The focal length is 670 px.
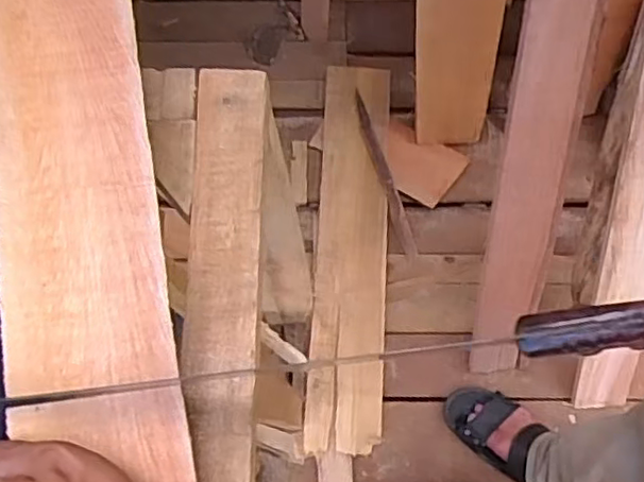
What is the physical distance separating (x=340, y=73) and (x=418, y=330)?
0.508 metres

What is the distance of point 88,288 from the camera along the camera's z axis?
1.280ft

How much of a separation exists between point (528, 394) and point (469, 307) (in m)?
0.178

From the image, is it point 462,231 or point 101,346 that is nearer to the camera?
point 101,346

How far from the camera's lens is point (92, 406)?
37.3cm

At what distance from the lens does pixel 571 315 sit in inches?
11.22

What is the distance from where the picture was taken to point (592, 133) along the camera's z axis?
128.6cm

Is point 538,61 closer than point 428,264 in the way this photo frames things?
Yes

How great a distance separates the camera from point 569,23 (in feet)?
2.474

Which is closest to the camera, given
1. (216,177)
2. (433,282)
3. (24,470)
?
(24,470)

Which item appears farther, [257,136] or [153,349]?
[257,136]

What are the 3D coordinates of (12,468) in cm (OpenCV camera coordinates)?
(-15.4, 11.4, 33.5)

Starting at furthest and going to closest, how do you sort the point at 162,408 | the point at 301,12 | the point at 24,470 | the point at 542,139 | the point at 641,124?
1. the point at 301,12
2. the point at 542,139
3. the point at 641,124
4. the point at 162,408
5. the point at 24,470

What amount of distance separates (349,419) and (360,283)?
232 millimetres

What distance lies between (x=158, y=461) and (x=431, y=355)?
0.846 metres

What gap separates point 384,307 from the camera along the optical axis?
46.95 inches

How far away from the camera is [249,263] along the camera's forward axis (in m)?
0.440

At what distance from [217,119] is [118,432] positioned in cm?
21.8

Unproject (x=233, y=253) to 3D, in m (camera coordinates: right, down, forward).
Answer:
(-0.058, 0.008, 0.442)

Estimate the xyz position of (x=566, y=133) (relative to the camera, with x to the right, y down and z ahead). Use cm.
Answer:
(31.5, -13.9, 86.4)

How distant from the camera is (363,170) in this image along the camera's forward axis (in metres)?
1.238

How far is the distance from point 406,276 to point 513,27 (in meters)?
0.567

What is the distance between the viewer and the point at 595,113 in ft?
4.163
